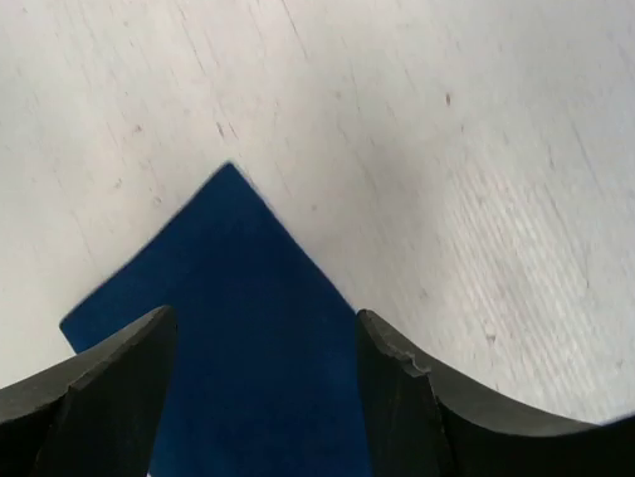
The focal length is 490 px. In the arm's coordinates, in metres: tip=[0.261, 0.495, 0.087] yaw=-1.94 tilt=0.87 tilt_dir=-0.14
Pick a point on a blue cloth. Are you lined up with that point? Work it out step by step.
Blue cloth: at (260, 468)
Where the gripper would land, going straight down: (307, 297)
Offset right in the picture ≈ -0.020 m
Offset up in the picture ≈ -0.079 m
Picture right, in the arm's axes = (cos(yaw), sin(yaw)) = (cos(-1.94), sin(-1.94)) = (-0.361, -0.933)
Picture up, in the arm's axes = (-sin(yaw), cos(yaw)) = (0.933, -0.361)
Move = offset right * picture right + offset up * picture up = -0.020 * (-0.361, -0.933) + (-0.079) * (0.933, -0.361) = (-0.066, 0.047) m
Target = tip + move = (0.261, 0.495) + (-0.066, 0.047) = (0.195, 0.542) m
Distance to move = sqrt((-0.066)^2 + 0.047^2) = 0.081 m
Lined up (within 0.02 m)? 0.081 >= 0.02, so no
